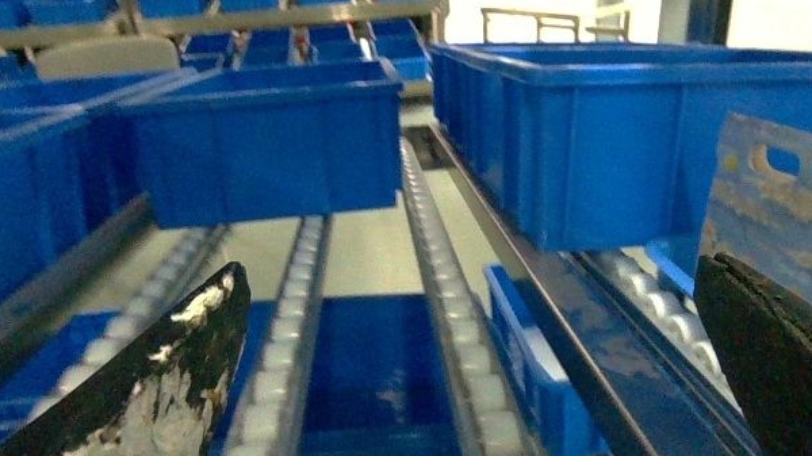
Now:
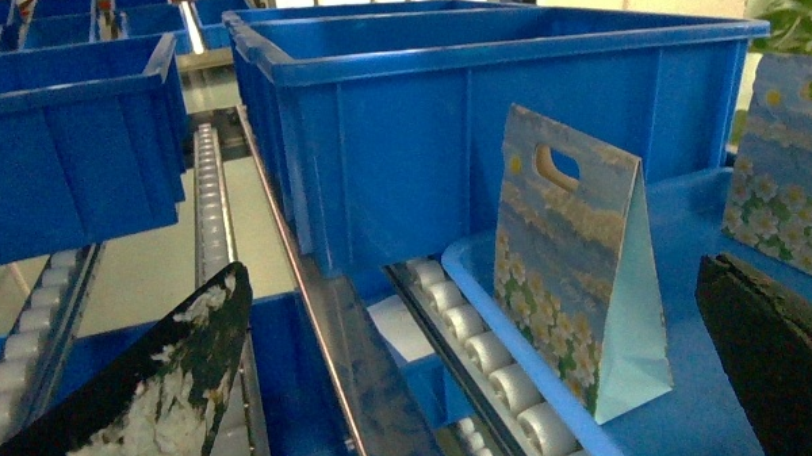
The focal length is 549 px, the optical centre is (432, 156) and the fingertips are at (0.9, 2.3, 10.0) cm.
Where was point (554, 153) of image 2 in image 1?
[771, 151]
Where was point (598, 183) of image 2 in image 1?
out of view
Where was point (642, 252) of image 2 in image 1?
out of view
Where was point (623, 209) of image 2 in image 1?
out of view
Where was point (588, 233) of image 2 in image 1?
[806, 215]
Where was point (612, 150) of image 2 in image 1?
out of view
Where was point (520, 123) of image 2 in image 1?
[737, 128]
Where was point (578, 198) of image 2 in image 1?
[797, 186]
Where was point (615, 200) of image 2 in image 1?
out of view
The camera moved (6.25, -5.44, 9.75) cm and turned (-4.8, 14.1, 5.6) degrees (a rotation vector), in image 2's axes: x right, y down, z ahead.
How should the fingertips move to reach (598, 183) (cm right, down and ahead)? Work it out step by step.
Same point in image 1: out of view, so can't triangulate
Depth ≈ 28.5 cm
Right of the camera = (x − centre x) × depth / focal length = (598 − 432) × 28.5 / 549 = 8.6 cm
Down from the camera = (y − centre y) × depth / focal length = (183 − 156) × 28.5 / 549 = 1.4 cm
Offset = (right, down, depth) − fingertips = (8.6, 1.4, 28.5) − (0.9, 2.3, 10.0) = (7.7, -0.9, 18.5) cm
Between the fingers? no
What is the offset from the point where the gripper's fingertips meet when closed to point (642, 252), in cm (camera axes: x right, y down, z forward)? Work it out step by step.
Same point in image 1: out of view, so can't triangulate
Depth ≈ 28.4 cm
Right of the camera = (x − centre x) × depth / focal length = (642 − 432) × 28.4 / 549 = 10.9 cm
Down from the camera = (y − centre y) × depth / focal length = (252 − 156) × 28.4 / 549 = 5.0 cm
Offset = (right, down, depth) − fingertips = (10.9, 5.0, 28.4) − (0.9, 2.3, 10.0) = (10.0, 2.7, 18.4) cm
Between the fingers? no
